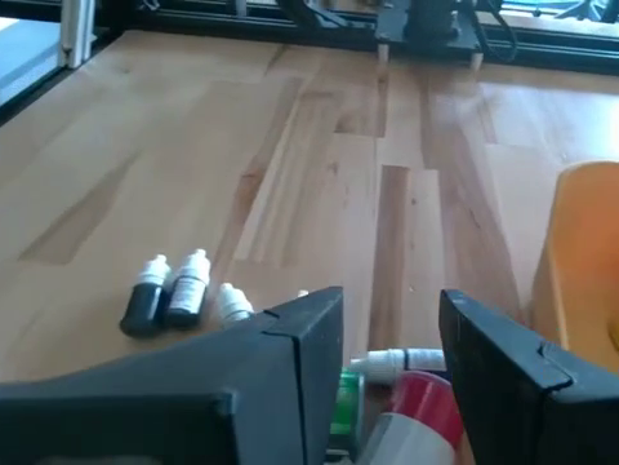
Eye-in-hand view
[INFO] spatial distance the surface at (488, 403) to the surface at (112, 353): 20 centimetres
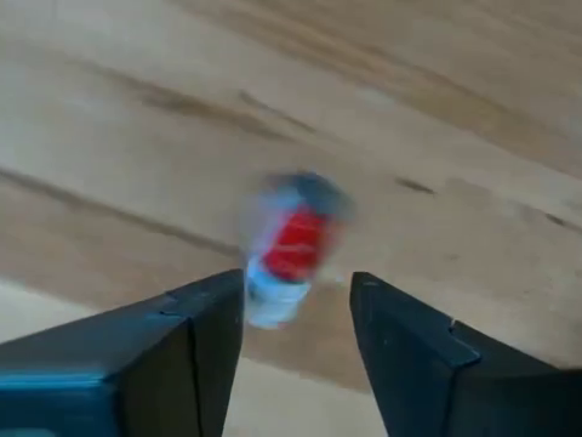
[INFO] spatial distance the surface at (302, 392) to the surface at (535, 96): 13 centimetres
